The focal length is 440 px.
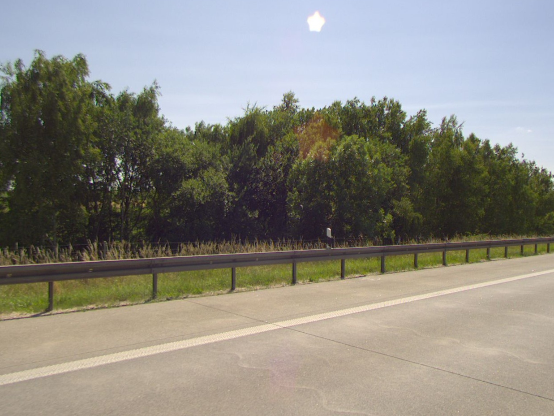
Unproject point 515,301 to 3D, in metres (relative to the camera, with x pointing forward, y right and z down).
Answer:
(8.48, 4.50, 1.71)

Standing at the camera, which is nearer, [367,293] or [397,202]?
[367,293]

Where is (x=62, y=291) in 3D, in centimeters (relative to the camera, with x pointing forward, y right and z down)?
(1056, -518, 193)

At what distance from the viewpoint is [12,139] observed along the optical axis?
2091 centimetres

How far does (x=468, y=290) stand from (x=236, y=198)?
17.2m

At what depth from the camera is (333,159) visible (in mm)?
22898

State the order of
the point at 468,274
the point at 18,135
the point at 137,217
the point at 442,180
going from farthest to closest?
the point at 442,180 → the point at 137,217 → the point at 18,135 → the point at 468,274

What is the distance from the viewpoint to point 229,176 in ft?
93.1

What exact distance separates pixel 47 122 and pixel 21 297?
49.1ft

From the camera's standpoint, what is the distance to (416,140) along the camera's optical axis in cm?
4089

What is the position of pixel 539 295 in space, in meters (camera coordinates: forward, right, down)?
(9.26, 5.42, 1.73)

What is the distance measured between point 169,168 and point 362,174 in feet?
40.6

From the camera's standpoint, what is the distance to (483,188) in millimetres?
46321

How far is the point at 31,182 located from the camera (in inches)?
800

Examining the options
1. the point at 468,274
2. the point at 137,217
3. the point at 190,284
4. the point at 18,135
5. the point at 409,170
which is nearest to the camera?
the point at 190,284

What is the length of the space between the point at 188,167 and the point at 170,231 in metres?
4.08

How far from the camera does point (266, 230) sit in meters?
31.9

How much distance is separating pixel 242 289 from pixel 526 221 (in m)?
64.1

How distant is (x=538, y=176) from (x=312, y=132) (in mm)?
45760

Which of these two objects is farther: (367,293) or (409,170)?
(409,170)

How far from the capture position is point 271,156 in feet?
95.5

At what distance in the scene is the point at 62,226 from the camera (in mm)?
26142

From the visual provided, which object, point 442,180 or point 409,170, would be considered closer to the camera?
point 409,170
